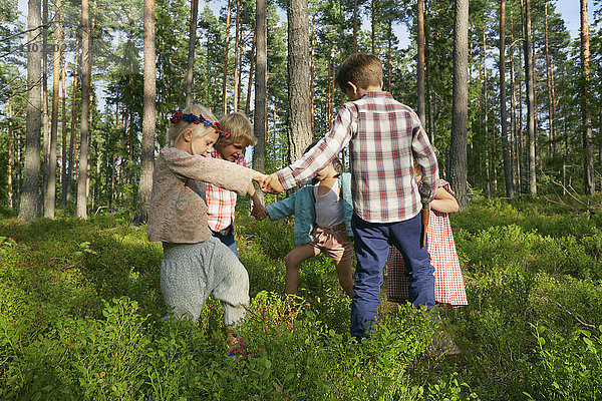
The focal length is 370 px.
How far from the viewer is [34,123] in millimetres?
12992

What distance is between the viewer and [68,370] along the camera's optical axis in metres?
1.93

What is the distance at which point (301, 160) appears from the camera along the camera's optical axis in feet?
8.66

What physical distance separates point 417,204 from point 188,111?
5.93 ft

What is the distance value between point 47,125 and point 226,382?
29.4m

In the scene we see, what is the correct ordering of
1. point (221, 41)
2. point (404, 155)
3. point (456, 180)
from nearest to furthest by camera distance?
point (404, 155), point (456, 180), point (221, 41)

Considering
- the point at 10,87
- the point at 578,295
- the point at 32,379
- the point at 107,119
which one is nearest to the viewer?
the point at 32,379

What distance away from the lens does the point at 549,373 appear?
199cm

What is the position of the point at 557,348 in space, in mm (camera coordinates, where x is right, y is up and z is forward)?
(1471, -849, 2105)

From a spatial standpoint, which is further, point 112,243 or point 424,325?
point 112,243

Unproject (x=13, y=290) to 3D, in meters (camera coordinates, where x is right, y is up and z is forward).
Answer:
(-2.66, -0.83, 3.40)

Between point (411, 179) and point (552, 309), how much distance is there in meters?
2.07

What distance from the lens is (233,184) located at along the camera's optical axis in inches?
91.1

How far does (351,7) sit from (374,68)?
25.6m

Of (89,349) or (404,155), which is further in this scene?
(404,155)

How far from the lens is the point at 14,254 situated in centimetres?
519

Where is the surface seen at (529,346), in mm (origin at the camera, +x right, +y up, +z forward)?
(1865, -1193, 2998)

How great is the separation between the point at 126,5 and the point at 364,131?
79.9ft

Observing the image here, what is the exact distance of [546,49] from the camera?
93.3 feet

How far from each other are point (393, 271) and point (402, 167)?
107 centimetres

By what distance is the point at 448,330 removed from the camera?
3369 mm

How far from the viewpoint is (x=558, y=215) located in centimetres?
970
